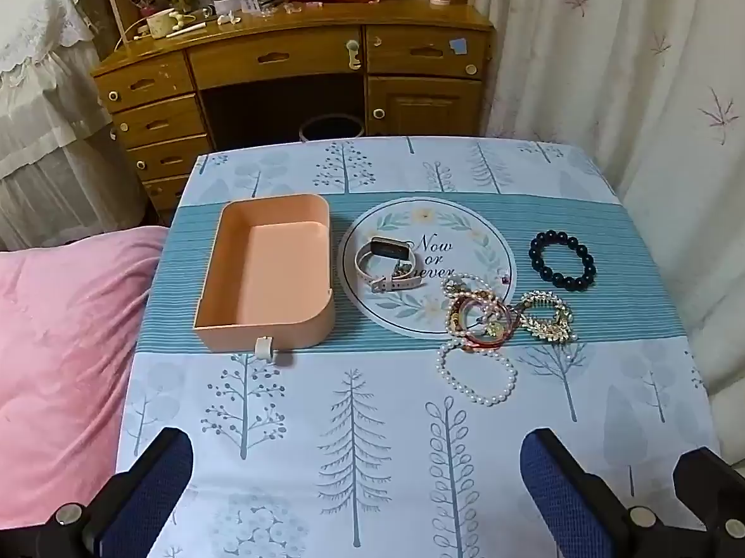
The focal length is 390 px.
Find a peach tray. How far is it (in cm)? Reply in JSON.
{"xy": [267, 271], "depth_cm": 43.1}
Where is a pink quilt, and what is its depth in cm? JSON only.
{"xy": [28, 340], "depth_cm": 54.7}
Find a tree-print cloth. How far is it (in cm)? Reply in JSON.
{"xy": [355, 517], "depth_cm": 29.8}
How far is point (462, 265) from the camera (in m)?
0.42
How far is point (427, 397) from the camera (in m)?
0.35
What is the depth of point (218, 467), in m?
0.32
